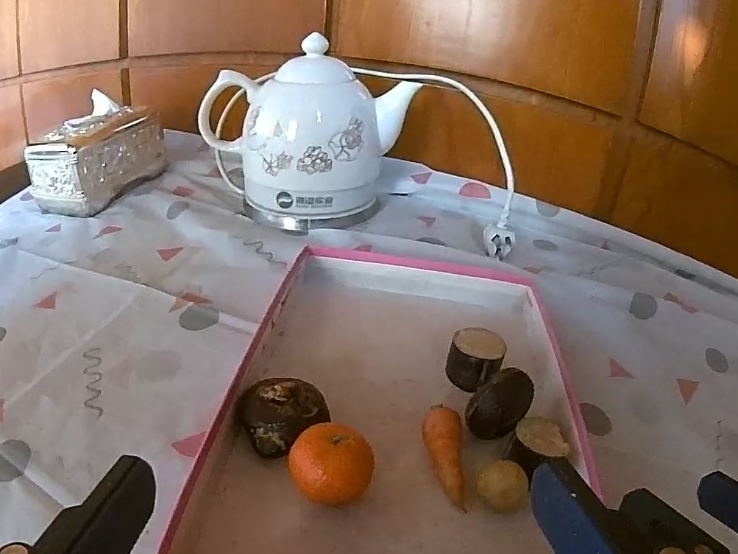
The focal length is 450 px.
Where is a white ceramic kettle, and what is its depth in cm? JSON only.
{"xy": [315, 138], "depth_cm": 39.8}
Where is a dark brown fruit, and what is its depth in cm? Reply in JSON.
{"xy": [278, 408], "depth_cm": 22.0}
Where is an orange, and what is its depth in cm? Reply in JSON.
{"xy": [331, 461], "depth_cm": 18.9}
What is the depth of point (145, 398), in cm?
25.5
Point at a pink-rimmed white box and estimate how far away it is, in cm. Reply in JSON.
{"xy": [364, 325], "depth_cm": 32.0}
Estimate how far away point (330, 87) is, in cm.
39.4
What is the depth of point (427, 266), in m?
0.350
